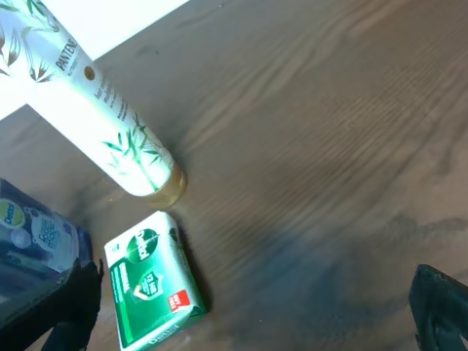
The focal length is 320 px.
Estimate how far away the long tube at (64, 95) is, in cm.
20.8
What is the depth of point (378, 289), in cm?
19.2
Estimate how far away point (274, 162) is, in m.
0.278
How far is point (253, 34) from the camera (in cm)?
41.9
